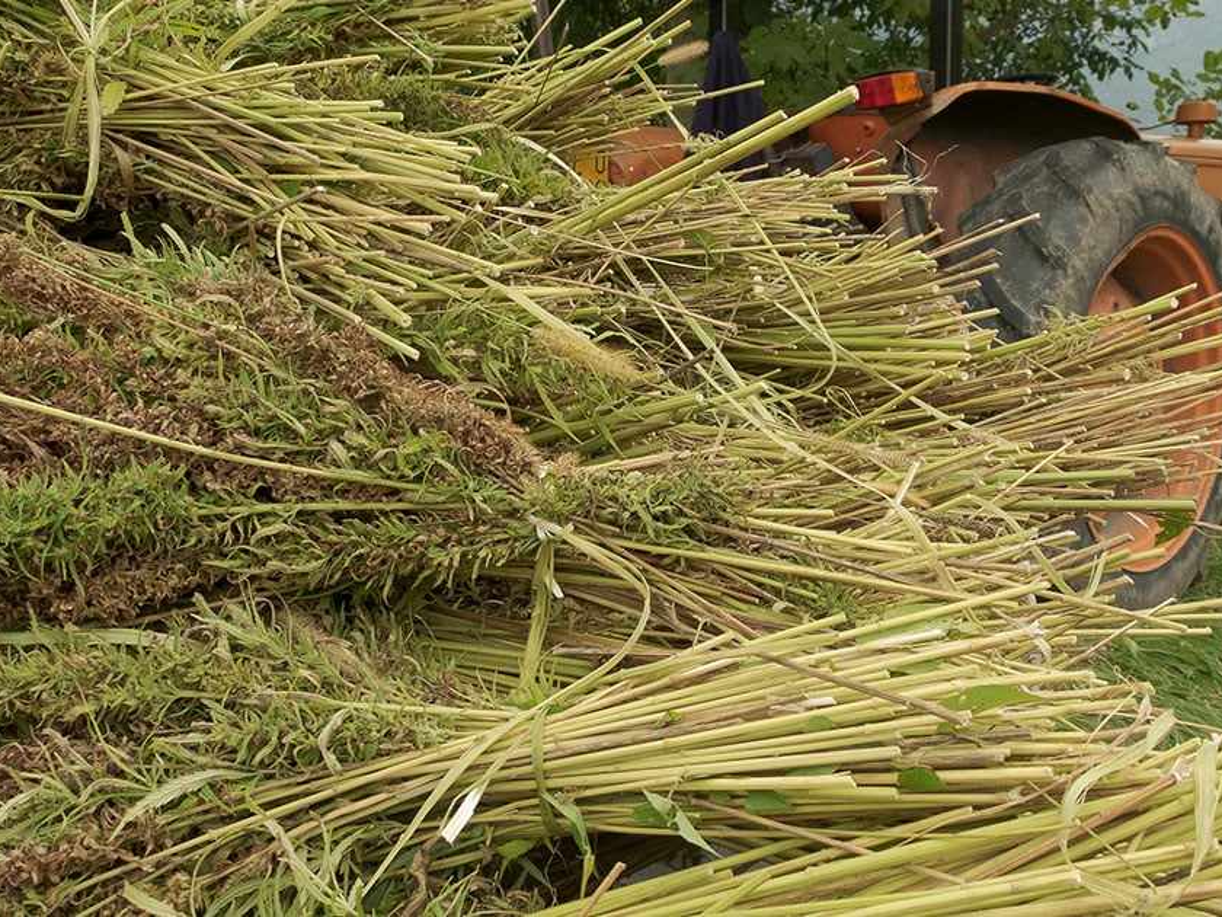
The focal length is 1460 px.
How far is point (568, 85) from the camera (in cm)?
270.9
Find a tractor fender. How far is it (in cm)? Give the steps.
Position in the image: (985, 139)
Edges: (895, 169), (1122, 114)
Size in the image = √((1122 − 895)² + (169 − 114)²) = 234 px
Actual size ≈ 64.7 cm
Distance = focal length × actual size ÷ size in the image = 1460 × 64.7 ÷ 234 = 403.7 cm
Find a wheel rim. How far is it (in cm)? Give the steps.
Position in the image: (1200, 466)
Edges: (1165, 226), (1165, 561)
Size in the image = 561 − 226 = 335 px
Actual size ≈ 96.8 cm
Distance = focal length × actual size ÷ size in the image = 1460 × 96.8 ÷ 335 = 421.9 cm
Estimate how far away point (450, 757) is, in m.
1.912
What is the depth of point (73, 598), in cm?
193.9
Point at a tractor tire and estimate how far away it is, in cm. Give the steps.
Position in the image: (1103, 271)
Edges: (1074, 141), (1190, 585)
Size in the image = √((1190 − 1074)² + (585 − 141)²) = 459 px
Actual size ≈ 120.9 cm
Distance = focal length × actual size ÷ size in the image = 1460 × 120.9 ÷ 459 = 384.6 cm
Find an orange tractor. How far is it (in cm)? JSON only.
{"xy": [1123, 262], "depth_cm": 420.7}
